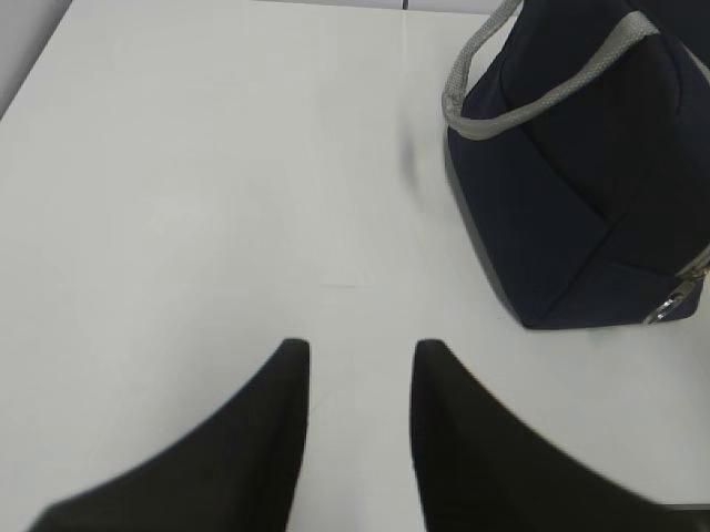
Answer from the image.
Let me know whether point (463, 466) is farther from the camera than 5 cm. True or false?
True
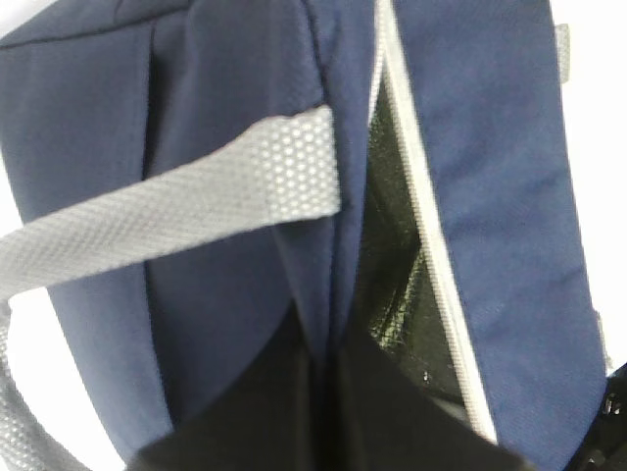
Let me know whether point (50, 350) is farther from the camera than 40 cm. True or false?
False
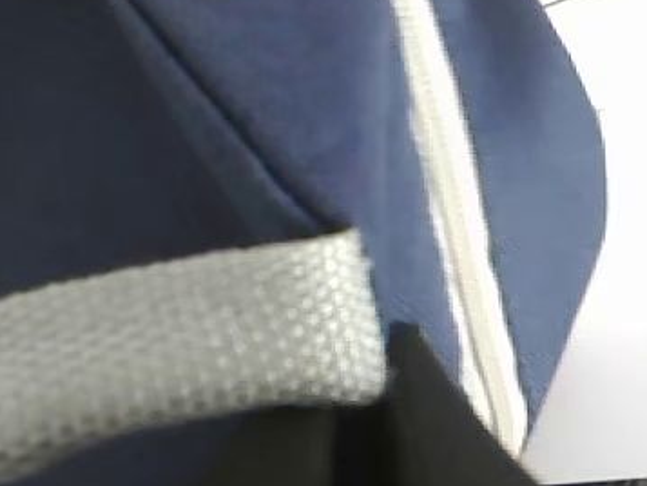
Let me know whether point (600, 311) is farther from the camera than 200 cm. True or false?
False
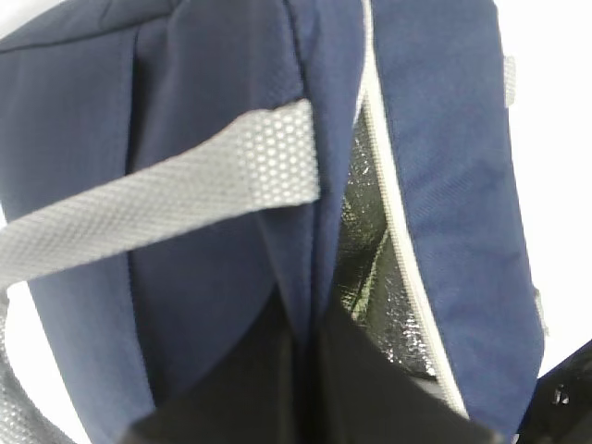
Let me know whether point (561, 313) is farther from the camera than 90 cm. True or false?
False
